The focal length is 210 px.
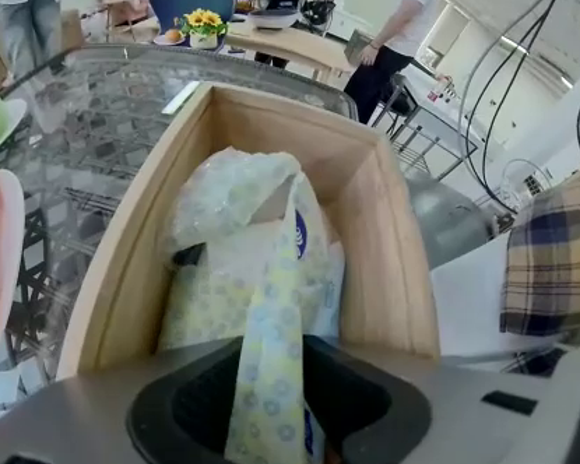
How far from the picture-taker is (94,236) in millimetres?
126

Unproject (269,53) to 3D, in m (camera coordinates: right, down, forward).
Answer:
(-0.101, -0.989, 0.959)

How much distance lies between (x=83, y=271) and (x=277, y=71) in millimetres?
369

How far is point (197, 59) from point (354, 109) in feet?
0.88

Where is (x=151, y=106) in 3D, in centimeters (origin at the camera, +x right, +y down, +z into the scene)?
(-16.4, -15.2, 20.1)

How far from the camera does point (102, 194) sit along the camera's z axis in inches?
5.60

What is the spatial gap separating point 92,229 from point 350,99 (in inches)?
15.05

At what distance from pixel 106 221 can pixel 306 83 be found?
0.34 meters

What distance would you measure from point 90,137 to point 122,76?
142 mm

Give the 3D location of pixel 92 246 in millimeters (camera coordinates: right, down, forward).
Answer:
(-150, 11, 123)

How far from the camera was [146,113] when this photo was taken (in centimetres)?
19.4

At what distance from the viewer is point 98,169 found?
0.490ft

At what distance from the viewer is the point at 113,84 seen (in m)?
0.20

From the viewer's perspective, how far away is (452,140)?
1.21 metres

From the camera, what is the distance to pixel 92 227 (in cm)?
12.9

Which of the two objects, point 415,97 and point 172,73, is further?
point 415,97

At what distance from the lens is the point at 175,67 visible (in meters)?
0.25

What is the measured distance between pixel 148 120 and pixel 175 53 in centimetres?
19.7

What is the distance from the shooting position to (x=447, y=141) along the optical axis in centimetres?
123.3
